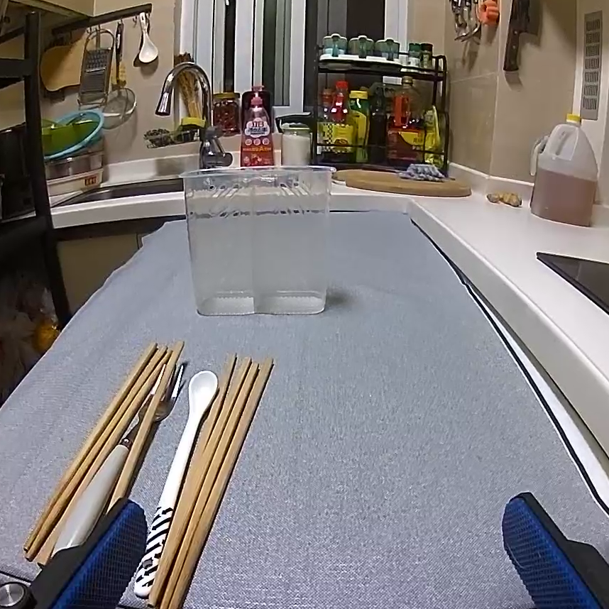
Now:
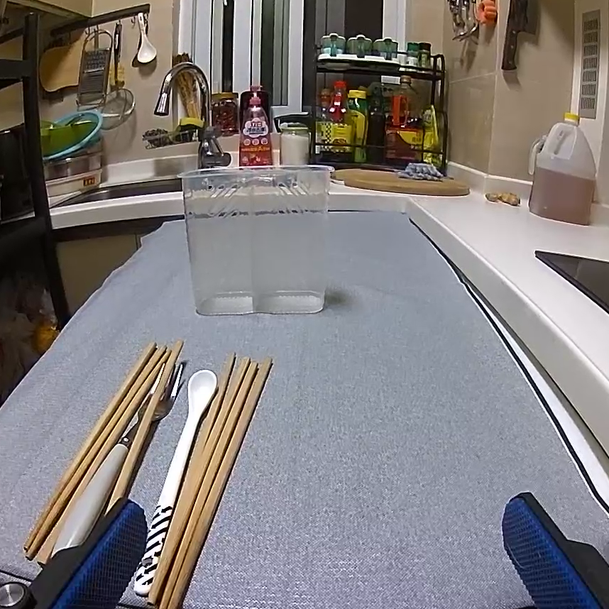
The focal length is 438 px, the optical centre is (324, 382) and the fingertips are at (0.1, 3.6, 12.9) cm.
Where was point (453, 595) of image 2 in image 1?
[454, 596]
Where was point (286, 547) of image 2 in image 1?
[287, 548]
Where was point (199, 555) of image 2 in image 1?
[199, 557]
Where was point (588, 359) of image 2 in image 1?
[594, 356]
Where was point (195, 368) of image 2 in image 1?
[196, 368]
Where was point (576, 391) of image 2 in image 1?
[577, 392]
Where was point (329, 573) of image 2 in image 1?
[330, 575]
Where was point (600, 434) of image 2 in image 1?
[600, 435]
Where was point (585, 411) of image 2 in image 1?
[586, 412]
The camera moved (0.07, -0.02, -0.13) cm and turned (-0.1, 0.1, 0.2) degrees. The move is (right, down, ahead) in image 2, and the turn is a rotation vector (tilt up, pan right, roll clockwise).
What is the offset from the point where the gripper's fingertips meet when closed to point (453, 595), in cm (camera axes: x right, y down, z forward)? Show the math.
Match in image 1: (454, 596)
Lens distortion: too large to triangulate
Depth by eye ≈ 19.6 cm
Right of the camera ≈ 6.5 cm
Down from the camera ≈ 10.8 cm
From the fingertips = (right, down, depth) - fingertips = (6.5, 10.8, 19.6) - (0.1, 3.6, 12.9) = (6.4, 7.2, 6.7) cm
Between the fingers? no
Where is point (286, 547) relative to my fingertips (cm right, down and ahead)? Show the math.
Match in image 1: (287, 548)
Lens distortion: small
Without the rotation = (287, 548) rotated by (0.1, -0.1, -0.2) degrees = (287, 547)
Parallax in x = 287 - 286 = 1 px, too small to triangulate
Depth by eye ≈ 22.1 cm
Right of the camera ≈ -2.0 cm
Down from the camera ≈ 8.8 cm
From the fingertips = (right, down, depth) - fingertips = (-2.0, 8.8, 22.1) - (0.1, 3.6, 12.9) = (-2.1, 5.2, 9.2) cm
Between the fingers? no
